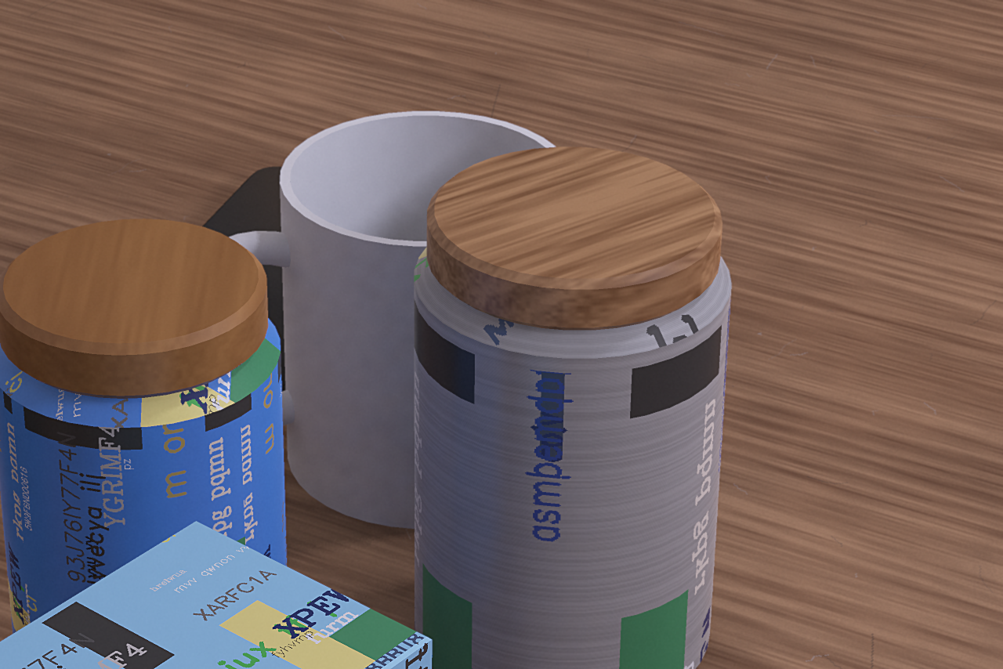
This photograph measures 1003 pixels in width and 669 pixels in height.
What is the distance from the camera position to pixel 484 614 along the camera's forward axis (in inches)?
30.55

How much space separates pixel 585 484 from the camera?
74.8 cm

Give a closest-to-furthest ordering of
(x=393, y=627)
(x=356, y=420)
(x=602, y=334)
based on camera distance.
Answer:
(x=393, y=627) → (x=602, y=334) → (x=356, y=420)

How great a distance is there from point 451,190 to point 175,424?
12.1 centimetres

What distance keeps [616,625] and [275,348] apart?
132mm

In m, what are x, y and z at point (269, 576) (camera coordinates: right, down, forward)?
(-0.048, 0.050, 0.600)

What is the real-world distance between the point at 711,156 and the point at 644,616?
34.6cm

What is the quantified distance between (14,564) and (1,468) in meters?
0.026

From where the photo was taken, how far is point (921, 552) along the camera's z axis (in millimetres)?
865

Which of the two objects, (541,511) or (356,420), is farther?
(356,420)

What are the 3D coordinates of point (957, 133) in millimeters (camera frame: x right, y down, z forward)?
(174, -77, 1108)

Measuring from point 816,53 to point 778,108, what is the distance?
0.178 feet

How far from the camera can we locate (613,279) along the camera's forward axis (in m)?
0.724

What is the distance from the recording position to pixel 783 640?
0.827m

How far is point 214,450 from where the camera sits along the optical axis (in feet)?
2.256

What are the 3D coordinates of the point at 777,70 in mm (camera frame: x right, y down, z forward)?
(110, -105, 1154)

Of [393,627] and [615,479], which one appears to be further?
[615,479]

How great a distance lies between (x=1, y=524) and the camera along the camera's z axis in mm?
872

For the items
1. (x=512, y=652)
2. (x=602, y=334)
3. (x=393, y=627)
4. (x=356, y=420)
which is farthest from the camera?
(x=356, y=420)

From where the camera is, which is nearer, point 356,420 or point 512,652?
point 512,652

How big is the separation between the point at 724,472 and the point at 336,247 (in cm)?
15.1

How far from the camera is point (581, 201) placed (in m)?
0.758

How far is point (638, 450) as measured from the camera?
2.449ft
